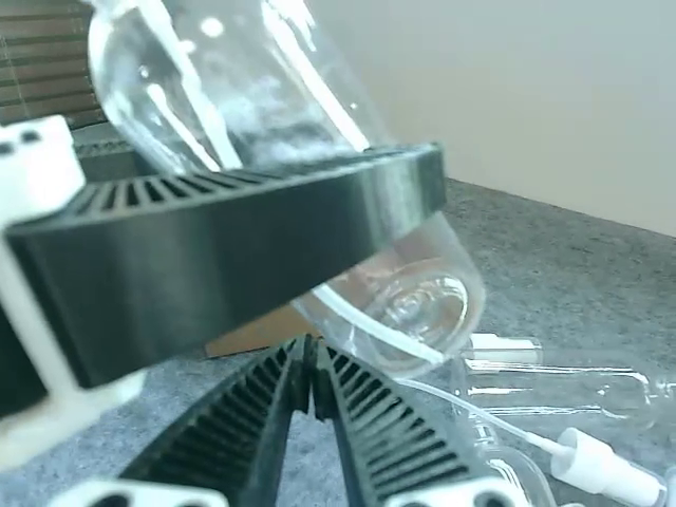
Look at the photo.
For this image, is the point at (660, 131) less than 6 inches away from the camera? No
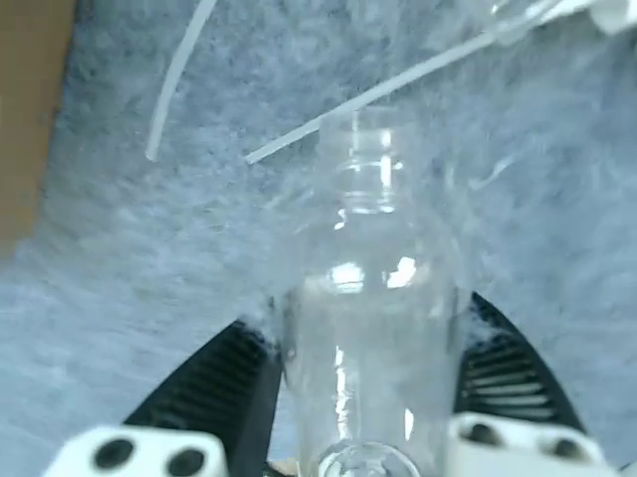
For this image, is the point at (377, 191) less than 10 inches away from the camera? Yes
